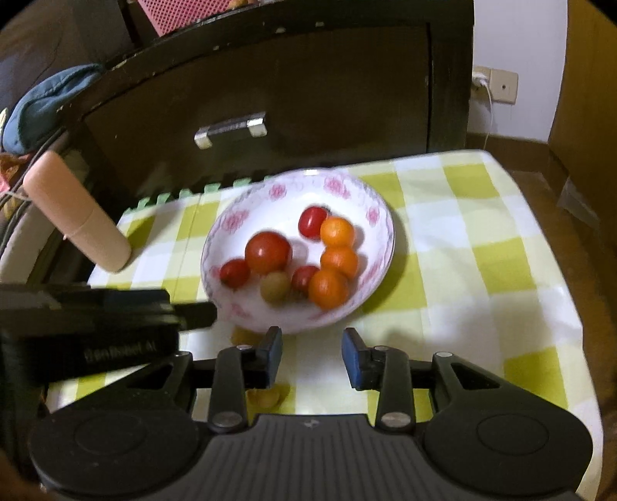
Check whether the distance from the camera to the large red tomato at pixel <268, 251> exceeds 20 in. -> no
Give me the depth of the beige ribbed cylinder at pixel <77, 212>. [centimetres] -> roughly 24.9 cm
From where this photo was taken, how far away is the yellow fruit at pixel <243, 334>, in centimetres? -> roughly 23.9 cm
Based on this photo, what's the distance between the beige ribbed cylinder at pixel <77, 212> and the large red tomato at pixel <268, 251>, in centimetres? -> roughly 24.2 cm
